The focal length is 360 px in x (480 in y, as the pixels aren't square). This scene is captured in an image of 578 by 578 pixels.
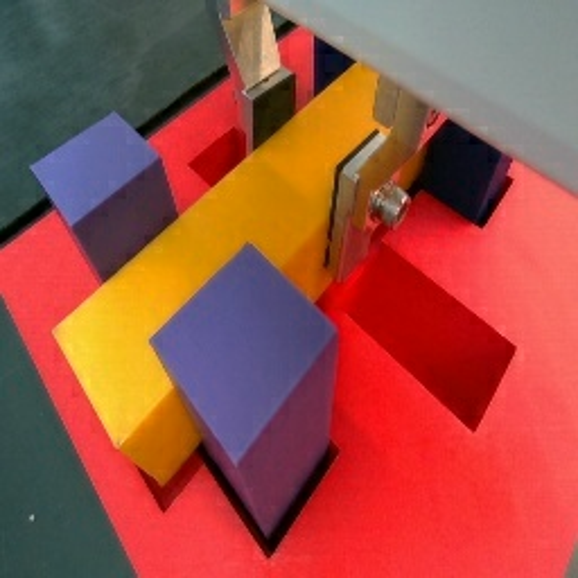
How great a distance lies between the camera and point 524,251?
153mm

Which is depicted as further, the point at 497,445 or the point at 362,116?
the point at 362,116

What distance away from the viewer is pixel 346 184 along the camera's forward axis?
107 millimetres

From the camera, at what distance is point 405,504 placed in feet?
0.362

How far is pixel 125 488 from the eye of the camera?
0.117 meters

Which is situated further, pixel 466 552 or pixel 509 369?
pixel 509 369

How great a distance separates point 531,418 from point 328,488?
7.3 cm

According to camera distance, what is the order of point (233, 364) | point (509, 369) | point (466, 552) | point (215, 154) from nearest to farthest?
1. point (233, 364)
2. point (466, 552)
3. point (509, 369)
4. point (215, 154)

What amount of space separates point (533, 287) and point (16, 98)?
1.094ft

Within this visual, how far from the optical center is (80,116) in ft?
0.900

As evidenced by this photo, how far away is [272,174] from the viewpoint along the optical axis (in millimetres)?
128

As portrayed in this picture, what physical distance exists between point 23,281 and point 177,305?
107 mm

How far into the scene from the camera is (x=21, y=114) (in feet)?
0.841

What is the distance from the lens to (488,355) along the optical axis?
145 millimetres

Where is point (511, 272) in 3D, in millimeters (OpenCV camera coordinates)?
(97, -6, 148)

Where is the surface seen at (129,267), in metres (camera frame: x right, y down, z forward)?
(-0.048, -0.006, 0.110)

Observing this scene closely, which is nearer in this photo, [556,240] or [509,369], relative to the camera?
[509,369]

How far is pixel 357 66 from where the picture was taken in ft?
0.524

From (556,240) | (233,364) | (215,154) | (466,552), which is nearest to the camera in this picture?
(233,364)

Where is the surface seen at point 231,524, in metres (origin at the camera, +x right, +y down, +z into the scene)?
(-0.016, 0.055, 0.110)

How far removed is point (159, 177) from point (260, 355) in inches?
2.52

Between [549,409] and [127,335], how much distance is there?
0.459 ft

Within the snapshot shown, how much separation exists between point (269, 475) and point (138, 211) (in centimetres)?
7.2
